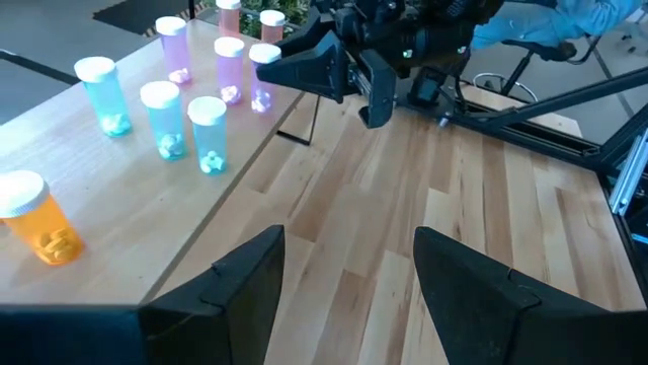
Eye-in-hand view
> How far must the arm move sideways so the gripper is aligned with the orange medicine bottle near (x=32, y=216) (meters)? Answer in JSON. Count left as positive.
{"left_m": 0.167}
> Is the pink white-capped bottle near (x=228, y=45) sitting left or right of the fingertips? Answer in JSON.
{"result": "left"}
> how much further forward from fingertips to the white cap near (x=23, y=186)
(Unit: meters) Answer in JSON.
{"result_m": 0.063}
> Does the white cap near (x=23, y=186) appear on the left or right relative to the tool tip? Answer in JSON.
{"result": "left"}
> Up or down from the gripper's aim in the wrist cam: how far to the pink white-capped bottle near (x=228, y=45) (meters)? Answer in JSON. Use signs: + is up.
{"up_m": 0.074}
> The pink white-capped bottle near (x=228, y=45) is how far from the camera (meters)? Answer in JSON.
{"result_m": 0.306}
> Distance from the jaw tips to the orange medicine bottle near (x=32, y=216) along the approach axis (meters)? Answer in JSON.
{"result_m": 0.060}
